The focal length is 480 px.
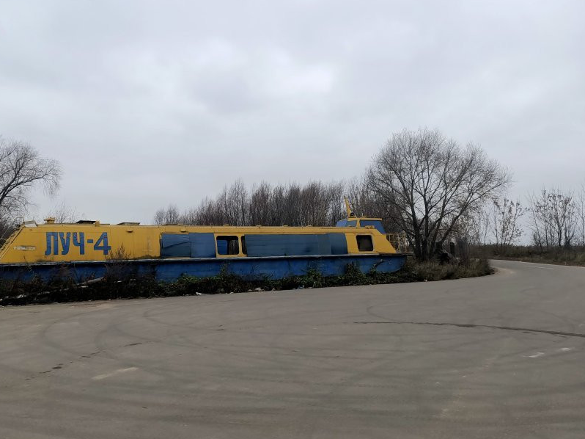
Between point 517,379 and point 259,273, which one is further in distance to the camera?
point 259,273

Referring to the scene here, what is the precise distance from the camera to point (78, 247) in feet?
57.3

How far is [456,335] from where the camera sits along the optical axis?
8702mm

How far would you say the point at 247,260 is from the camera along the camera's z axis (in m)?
19.7

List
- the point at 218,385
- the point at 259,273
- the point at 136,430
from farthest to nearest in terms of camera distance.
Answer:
the point at 259,273
the point at 218,385
the point at 136,430

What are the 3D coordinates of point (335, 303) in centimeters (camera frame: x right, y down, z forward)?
(121, 239, 1372)

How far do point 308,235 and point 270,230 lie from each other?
185 centimetres

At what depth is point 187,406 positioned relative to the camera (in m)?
4.87

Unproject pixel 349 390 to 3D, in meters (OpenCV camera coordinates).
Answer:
(0.64, 1.93, 5.45)

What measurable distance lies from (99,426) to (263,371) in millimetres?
2358

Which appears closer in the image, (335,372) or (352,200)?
(335,372)

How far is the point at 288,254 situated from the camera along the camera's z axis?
21021 millimetres

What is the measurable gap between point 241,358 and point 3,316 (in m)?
7.94

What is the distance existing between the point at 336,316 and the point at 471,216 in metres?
32.0

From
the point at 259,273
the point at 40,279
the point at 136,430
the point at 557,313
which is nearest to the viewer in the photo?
the point at 136,430

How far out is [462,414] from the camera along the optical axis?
4.76m

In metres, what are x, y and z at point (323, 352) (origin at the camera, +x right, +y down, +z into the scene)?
(0.47, 2.02, 7.32)

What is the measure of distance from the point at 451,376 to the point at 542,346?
2.71 meters

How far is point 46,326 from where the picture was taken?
32.5ft

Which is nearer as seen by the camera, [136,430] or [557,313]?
[136,430]

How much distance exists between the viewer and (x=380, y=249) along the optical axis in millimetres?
23159

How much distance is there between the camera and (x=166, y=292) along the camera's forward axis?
17.2 metres

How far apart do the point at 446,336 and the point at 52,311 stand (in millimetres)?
9947
